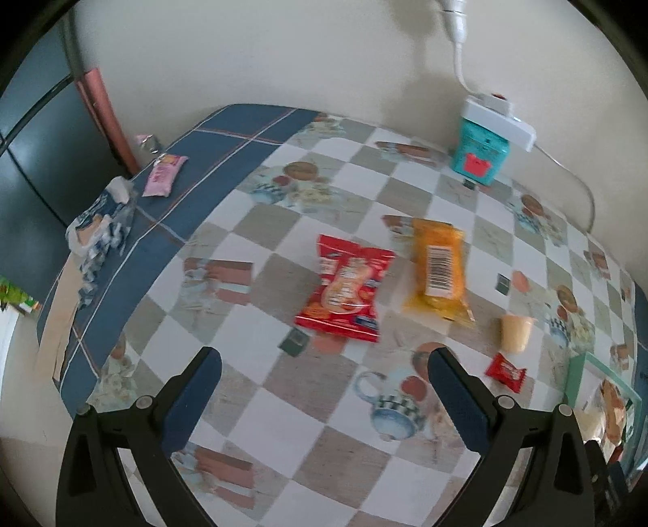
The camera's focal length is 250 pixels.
From the lens, the white power strip at column 500, row 117 is about 22 cm away.
The picture puts the pink wrapper at column 163, row 174 at a depth of 31 cm.
From the viewpoint of this photo, the teal box at column 480, row 151 is 27 cm away.
Between the spot at column 517, row 154 and the small cream cup at column 516, row 333, the greater distance from the camera belongs to the spot at column 517, row 154.
